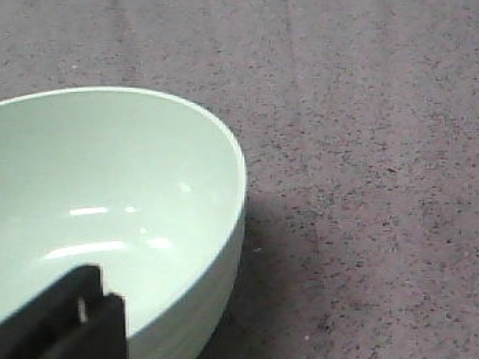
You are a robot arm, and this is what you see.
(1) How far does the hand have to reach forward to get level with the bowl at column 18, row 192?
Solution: 244 mm.
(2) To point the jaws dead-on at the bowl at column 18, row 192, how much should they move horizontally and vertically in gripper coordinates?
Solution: Left by 177 mm, down by 99 mm.
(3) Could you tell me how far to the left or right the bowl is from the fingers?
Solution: Left by 177 mm.
